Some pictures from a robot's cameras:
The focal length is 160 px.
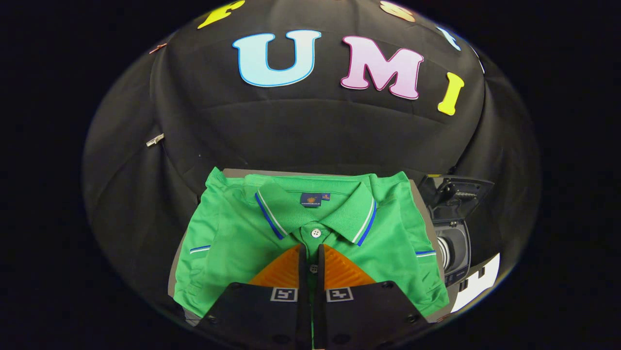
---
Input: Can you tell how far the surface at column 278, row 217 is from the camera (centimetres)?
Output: about 17.5 centimeters
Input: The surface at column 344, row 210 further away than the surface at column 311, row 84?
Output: nope
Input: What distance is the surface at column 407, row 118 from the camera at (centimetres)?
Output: about 59.0 centimeters
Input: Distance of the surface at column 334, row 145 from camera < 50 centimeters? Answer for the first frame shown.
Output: nope
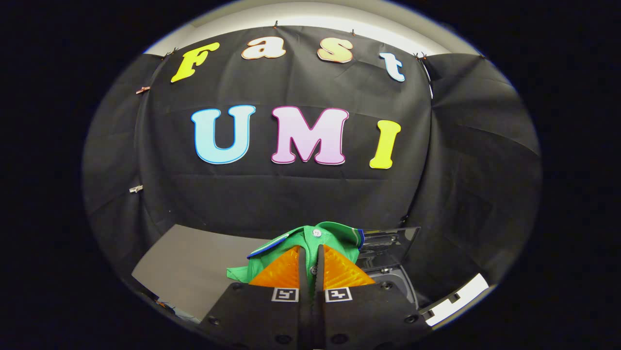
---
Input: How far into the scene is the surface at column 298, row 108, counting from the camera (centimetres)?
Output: about 67.0 centimeters
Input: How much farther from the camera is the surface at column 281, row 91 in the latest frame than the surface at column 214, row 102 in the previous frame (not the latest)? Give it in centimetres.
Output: 12.8 centimeters
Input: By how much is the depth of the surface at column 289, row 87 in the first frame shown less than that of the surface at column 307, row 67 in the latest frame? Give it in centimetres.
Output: 9.5 centimeters
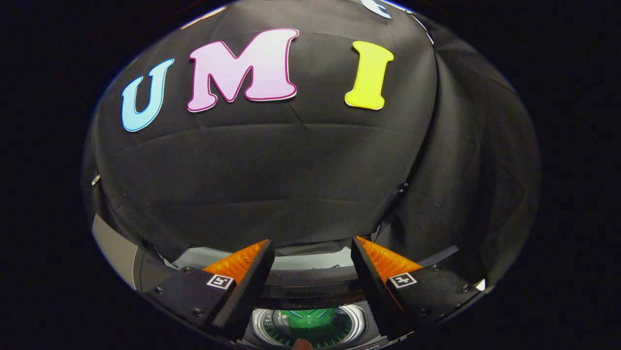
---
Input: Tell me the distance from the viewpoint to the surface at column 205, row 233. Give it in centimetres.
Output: about 66.1 centimeters
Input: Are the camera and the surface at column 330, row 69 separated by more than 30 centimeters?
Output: yep
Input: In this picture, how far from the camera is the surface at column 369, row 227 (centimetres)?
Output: about 86.9 centimeters
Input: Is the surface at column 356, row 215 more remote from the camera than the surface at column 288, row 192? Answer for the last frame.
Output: yep
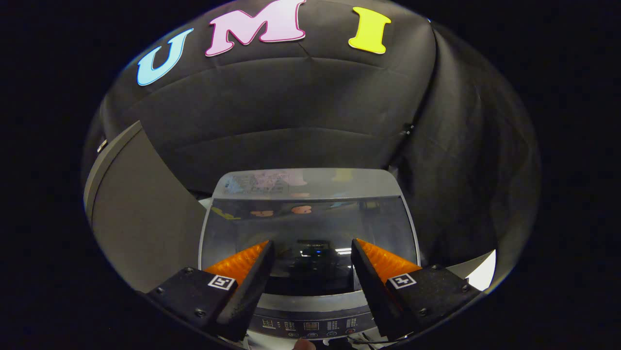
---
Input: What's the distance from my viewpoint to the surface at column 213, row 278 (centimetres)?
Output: about 6.6 centimeters
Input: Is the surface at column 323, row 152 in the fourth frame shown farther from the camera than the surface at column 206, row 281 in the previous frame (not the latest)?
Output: yep
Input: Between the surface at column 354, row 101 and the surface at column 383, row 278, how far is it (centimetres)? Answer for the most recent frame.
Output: about 65.0 centimeters
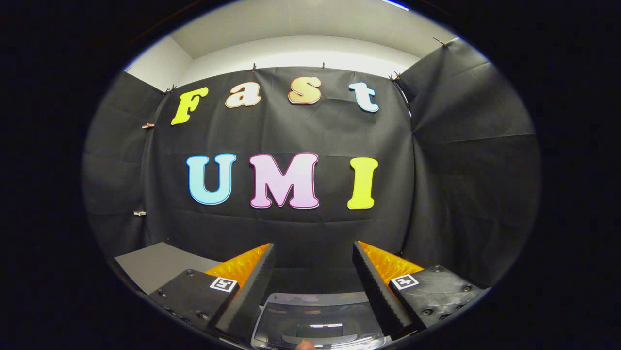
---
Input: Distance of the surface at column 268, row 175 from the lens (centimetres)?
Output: about 80.0 centimeters
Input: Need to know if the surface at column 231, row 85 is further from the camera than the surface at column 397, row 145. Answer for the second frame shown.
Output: nope
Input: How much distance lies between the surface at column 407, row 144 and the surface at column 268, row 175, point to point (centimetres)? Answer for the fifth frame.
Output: about 86.2 centimeters
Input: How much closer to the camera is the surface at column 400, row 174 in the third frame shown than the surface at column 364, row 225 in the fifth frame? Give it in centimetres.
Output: 15.6 centimeters
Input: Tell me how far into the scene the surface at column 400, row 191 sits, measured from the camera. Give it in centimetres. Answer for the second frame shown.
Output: about 90.7 centimeters
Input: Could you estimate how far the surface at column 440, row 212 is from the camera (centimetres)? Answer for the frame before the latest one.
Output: about 58.7 centimeters
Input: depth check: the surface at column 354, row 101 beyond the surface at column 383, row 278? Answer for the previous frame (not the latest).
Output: yep
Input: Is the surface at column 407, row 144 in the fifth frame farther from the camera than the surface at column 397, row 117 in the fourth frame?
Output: yep
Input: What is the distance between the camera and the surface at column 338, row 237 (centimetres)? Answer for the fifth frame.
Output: about 81.3 centimeters
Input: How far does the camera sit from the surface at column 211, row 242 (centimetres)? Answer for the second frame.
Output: about 52.7 centimeters
